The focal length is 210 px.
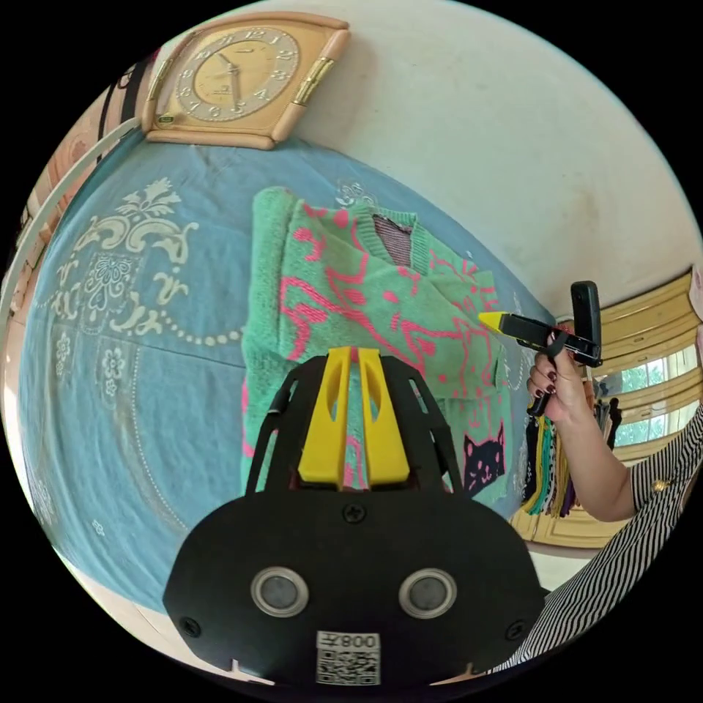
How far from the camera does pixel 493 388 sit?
1.387ft

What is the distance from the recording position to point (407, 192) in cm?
46.6

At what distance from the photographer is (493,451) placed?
40.7 centimetres

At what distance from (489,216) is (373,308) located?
67.2cm

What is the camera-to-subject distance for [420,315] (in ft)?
0.993

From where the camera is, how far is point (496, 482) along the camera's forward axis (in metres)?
0.395

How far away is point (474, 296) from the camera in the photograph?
1.410 feet

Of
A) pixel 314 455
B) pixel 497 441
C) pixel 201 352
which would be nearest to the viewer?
pixel 314 455

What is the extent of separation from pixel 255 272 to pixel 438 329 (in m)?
0.275

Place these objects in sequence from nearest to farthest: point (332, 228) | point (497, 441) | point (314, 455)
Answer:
point (314, 455), point (332, 228), point (497, 441)

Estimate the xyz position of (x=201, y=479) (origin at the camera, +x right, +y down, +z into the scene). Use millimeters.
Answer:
(-174, 139, 170)

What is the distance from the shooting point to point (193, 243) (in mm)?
208

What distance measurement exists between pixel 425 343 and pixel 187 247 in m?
0.374

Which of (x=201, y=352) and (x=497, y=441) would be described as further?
(x=497, y=441)

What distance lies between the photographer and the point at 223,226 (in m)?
0.230

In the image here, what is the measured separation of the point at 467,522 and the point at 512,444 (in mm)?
616

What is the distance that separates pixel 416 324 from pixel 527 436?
2.216 feet

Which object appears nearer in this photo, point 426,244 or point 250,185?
point 250,185

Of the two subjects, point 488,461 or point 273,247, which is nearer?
point 273,247

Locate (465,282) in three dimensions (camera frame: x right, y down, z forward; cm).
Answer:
(25.8, -17.4, 42.0)

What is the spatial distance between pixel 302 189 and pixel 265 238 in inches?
8.17

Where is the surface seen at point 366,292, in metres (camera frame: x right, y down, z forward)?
(0.017, -0.089, 0.274)

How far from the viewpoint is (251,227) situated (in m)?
0.248
